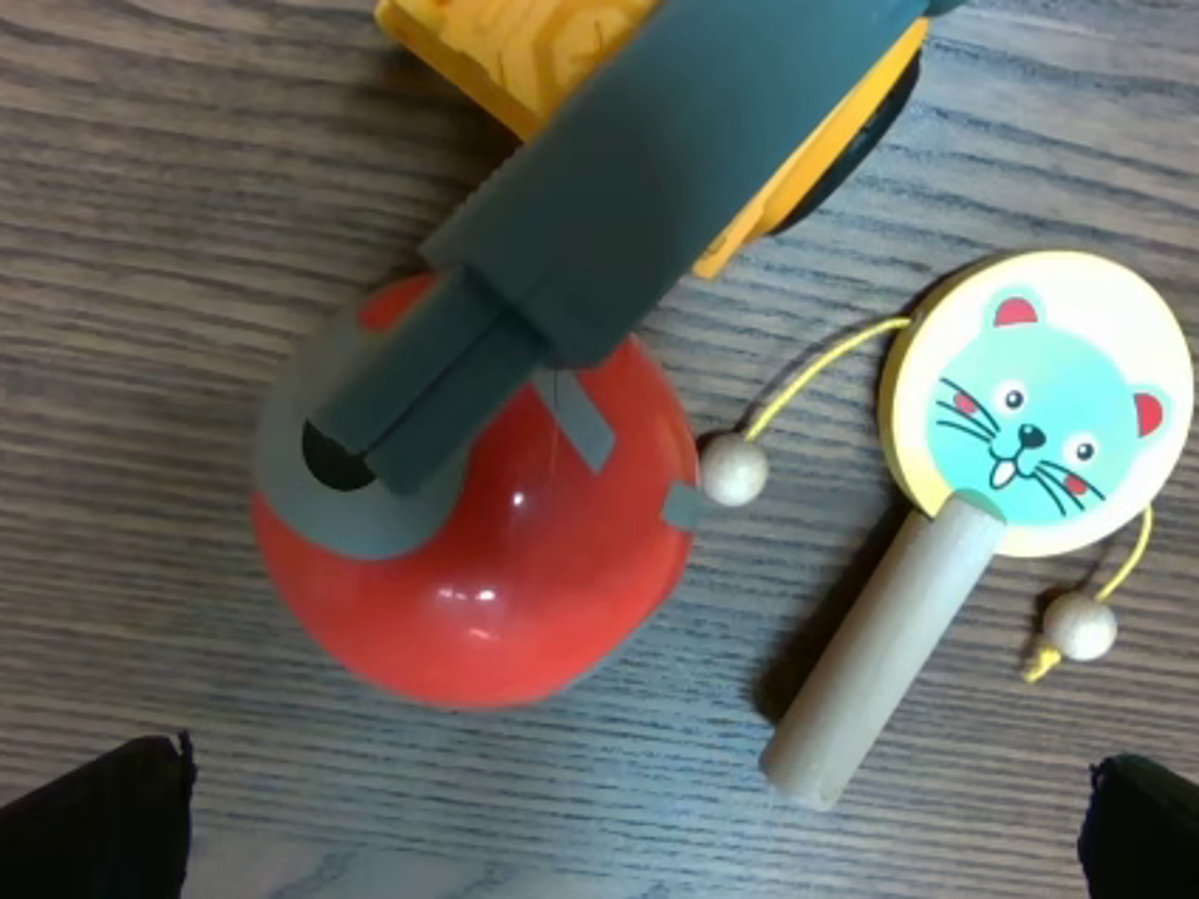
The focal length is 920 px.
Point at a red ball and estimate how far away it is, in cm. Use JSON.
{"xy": [473, 623], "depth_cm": 10.3}
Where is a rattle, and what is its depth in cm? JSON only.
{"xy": [1039, 371], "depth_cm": 14.6}
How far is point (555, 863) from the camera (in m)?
0.180
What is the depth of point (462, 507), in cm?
9.9
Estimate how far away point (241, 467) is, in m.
0.156
